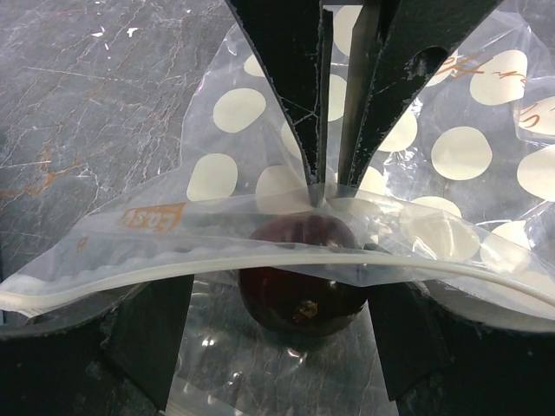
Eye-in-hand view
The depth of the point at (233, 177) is 7in.
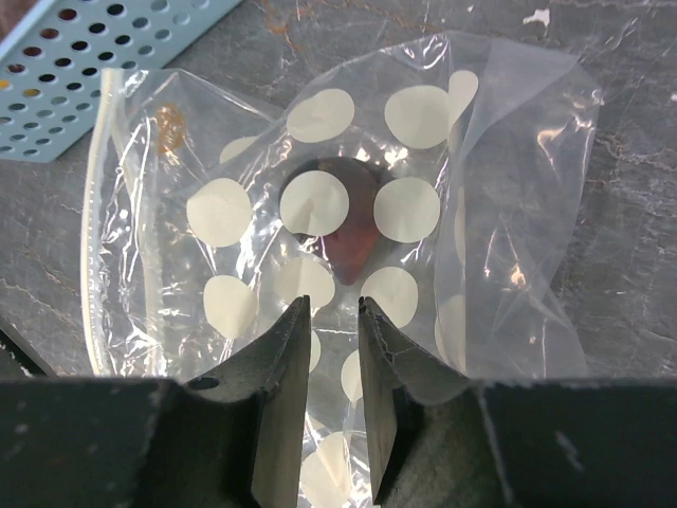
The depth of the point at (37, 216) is 12in.
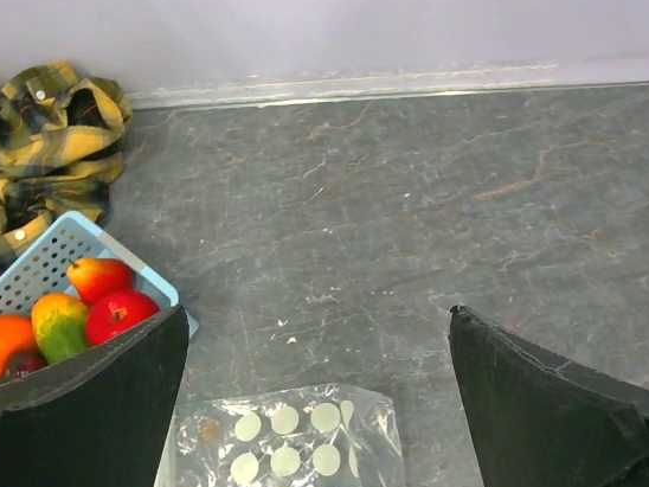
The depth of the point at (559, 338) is 19in.
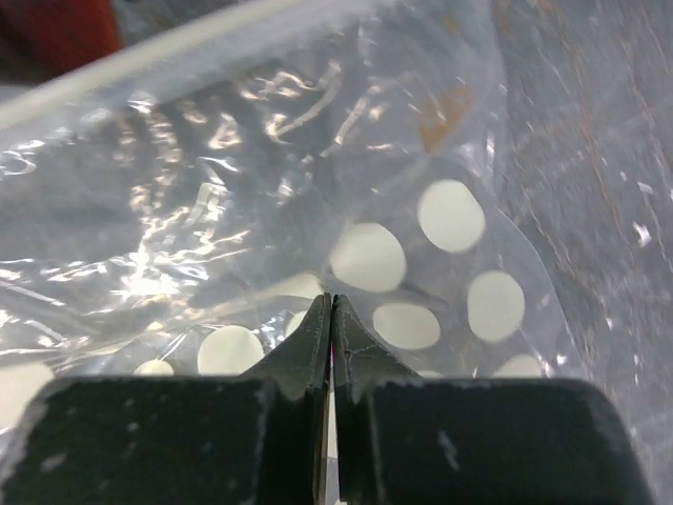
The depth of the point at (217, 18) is 7in.
